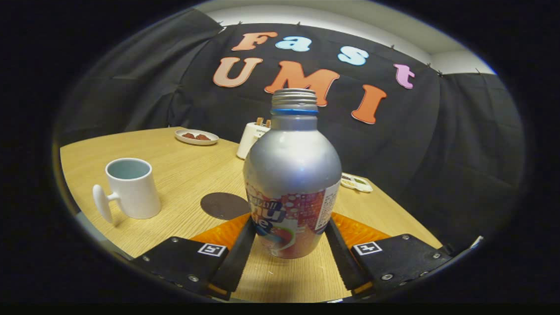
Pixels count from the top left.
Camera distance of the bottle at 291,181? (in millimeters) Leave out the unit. 87
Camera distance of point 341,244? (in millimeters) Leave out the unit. 86
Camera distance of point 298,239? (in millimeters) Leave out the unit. 109
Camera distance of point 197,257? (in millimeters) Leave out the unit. 61
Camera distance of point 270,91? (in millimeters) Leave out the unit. 850
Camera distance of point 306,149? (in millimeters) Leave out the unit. 92
